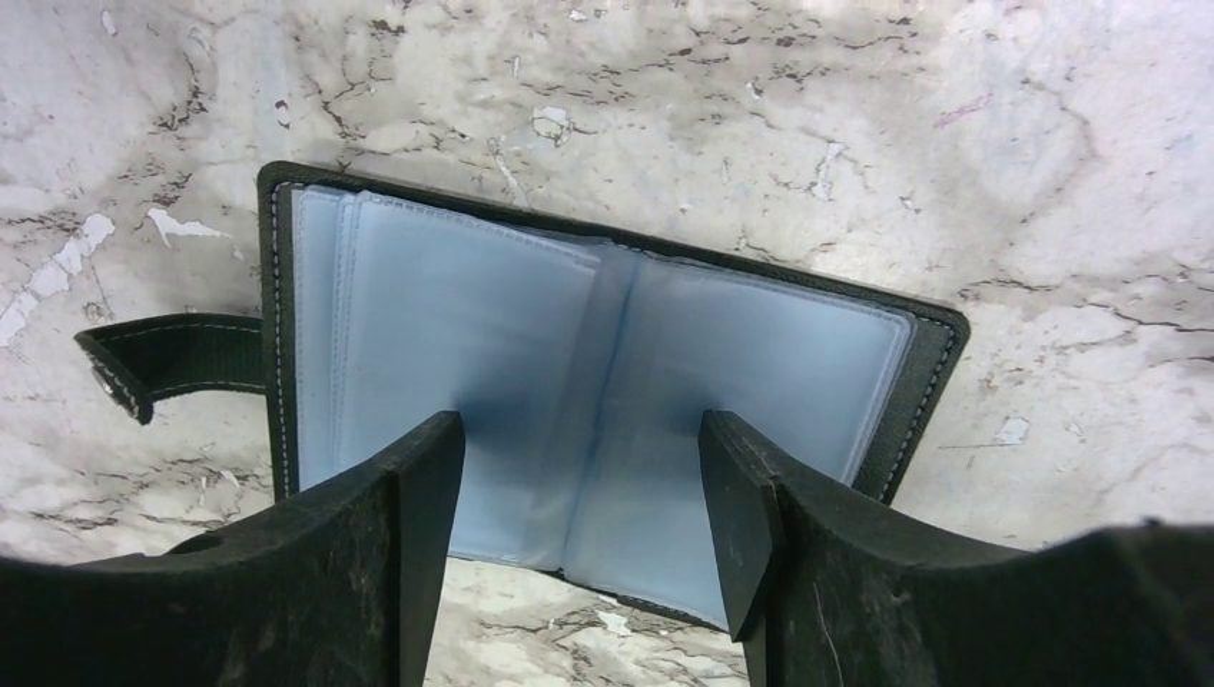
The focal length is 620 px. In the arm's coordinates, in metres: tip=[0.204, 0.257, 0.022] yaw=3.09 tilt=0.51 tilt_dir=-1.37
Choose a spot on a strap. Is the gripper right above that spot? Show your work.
Strap: pixel (166, 357)
Spot straight below the gripper: (586, 415)
Gap right in the picture ≈ -0.095 m
Gap up in the picture ≈ 0.018 m
Picture right, in the arm's axes = (cos(yaw), sin(yaw)) = (cos(3.09), sin(3.09)) = (-0.999, 0.052)
Picture up, in the arm's axes = (-sin(yaw), cos(yaw)) = (-0.052, -0.999)
Move = gap right · picture right + gap up · picture up = -0.095 · (-0.999, 0.052) + 0.018 · (-0.052, -0.999) = (0.094, -0.023) m
New position = tip + move = (0.204, 0.257) + (0.094, -0.023) = (0.298, 0.234) m
Distance to move = √(0.094² + (-0.023)²) = 0.097 m
Lined up (within 0.02 m)? 0.097 ≥ 0.02, so no
